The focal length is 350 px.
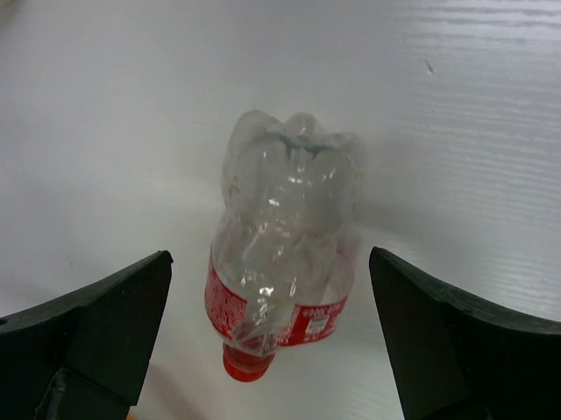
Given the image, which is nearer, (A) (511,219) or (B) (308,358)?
(A) (511,219)

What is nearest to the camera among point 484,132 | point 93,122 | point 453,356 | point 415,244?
point 453,356

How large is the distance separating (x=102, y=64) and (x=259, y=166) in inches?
5.79

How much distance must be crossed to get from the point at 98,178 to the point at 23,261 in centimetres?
13.4

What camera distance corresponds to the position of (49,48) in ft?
0.730

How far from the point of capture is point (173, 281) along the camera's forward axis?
0.243 metres

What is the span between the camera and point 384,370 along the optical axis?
0.670ft

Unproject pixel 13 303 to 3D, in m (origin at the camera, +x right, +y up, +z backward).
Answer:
(-0.255, -0.086, -0.326)

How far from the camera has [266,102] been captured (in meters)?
0.183

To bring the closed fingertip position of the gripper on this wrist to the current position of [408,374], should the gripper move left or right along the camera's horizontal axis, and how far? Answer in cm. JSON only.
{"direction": "right", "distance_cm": 4.4}

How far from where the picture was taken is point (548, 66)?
138 mm

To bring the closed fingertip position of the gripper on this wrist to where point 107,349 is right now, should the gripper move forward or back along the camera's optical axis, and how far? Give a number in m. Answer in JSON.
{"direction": "back", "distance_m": 0.054}

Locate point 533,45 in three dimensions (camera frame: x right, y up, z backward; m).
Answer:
(0.101, 0.067, -0.138)

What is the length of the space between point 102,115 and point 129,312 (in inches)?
6.46

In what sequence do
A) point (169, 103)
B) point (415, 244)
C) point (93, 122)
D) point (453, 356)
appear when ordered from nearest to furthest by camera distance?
1. point (453, 356)
2. point (415, 244)
3. point (169, 103)
4. point (93, 122)

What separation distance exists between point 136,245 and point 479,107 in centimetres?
22.4

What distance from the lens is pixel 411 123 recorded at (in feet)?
0.529

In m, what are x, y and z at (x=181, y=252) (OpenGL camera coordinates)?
(-0.068, -0.027, -0.233)

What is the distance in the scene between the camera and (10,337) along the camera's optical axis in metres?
0.063

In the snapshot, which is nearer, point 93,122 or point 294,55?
point 294,55

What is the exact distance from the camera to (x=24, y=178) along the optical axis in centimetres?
26.7

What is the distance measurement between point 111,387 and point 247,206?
0.257ft

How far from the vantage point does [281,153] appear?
132mm

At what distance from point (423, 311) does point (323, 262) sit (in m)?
0.049

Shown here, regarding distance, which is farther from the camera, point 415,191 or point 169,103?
point 169,103

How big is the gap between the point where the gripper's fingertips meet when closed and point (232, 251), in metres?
0.017

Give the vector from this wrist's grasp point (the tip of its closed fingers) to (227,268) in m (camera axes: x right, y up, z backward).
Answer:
(-0.019, -0.005, -0.003)
